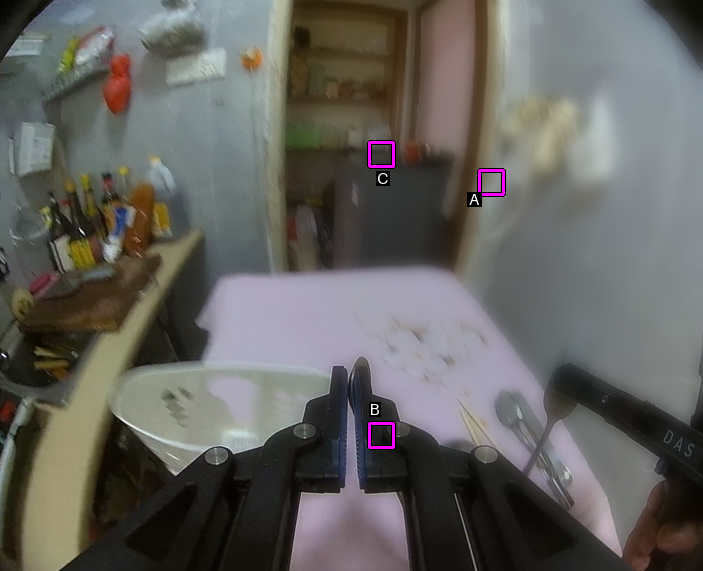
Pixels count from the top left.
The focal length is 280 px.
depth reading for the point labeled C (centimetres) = 171.8
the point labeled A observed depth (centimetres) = 86.1
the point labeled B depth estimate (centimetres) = 7.7
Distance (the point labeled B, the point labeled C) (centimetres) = 188.6
